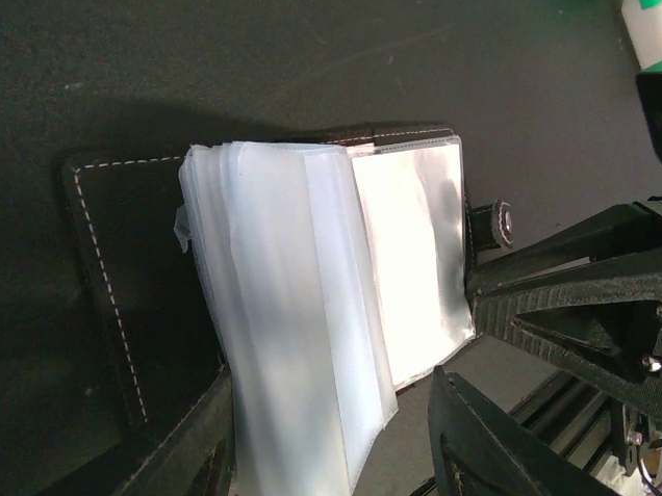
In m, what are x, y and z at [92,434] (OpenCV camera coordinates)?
(-0.058, 0.045, 0.098)

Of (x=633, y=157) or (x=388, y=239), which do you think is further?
(x=633, y=157)

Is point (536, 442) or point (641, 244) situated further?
point (641, 244)

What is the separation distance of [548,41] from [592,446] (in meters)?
0.286

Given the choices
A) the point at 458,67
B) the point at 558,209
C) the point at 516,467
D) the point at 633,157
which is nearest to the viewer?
the point at 516,467

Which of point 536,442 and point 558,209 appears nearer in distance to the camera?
point 536,442

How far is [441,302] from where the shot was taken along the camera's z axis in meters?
0.175

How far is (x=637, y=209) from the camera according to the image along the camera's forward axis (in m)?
0.172

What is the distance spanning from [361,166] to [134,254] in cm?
8.0

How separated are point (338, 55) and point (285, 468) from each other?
0.445 feet

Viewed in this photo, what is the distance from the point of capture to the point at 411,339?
0.162 metres

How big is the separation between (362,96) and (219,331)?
0.334ft

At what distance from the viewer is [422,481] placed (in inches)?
6.96

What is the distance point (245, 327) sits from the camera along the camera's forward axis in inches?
4.13

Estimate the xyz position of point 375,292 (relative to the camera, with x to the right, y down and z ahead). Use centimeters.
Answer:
(1.6, 1.6, 14.5)

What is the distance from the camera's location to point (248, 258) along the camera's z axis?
0.343ft

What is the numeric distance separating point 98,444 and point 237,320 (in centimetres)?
4.5

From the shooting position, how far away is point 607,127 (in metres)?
0.321

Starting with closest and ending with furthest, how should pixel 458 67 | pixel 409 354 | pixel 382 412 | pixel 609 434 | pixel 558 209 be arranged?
pixel 382 412 → pixel 409 354 → pixel 458 67 → pixel 558 209 → pixel 609 434

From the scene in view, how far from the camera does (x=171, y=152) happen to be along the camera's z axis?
0.362ft

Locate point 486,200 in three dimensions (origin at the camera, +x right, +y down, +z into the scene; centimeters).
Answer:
(8.0, -2.5, 20.8)

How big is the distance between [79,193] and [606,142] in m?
0.363

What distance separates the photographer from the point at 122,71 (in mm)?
103
